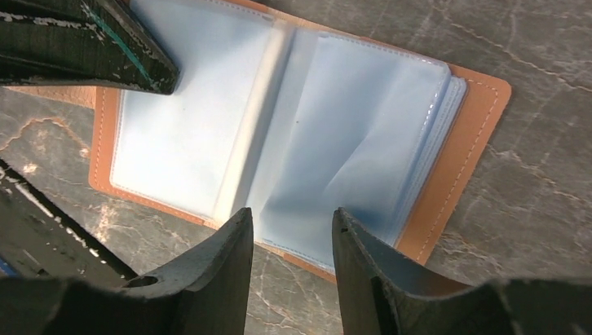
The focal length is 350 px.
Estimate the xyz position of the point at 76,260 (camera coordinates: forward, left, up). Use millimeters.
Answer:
(217, 137, -58)

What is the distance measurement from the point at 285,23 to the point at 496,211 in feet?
0.37

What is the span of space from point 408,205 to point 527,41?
0.07 metres

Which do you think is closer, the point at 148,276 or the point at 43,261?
the point at 148,276

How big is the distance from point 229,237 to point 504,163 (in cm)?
10.7

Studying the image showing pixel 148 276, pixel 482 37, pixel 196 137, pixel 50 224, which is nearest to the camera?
pixel 148 276

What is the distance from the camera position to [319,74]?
14.3 centimetres

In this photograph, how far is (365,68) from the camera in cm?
13.9

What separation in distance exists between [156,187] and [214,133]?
0.145ft

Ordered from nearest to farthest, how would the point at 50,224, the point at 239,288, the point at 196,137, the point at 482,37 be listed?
the point at 239,288, the point at 482,37, the point at 196,137, the point at 50,224

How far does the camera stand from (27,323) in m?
0.03

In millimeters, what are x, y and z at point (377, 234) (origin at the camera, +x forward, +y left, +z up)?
(148, -34, -28)

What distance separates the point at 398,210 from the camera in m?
0.14

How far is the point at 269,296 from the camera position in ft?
0.58

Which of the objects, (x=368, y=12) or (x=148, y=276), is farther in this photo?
(x=368, y=12)

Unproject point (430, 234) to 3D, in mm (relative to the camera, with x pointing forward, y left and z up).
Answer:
(146, -56, -28)

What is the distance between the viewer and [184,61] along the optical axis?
5.77 inches

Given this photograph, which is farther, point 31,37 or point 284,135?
point 284,135

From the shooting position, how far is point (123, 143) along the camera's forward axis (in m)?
0.17

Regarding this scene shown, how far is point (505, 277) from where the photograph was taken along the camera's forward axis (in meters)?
0.14

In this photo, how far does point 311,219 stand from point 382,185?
3.4 cm

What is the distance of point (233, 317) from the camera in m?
0.10

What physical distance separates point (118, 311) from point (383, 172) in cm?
11.7
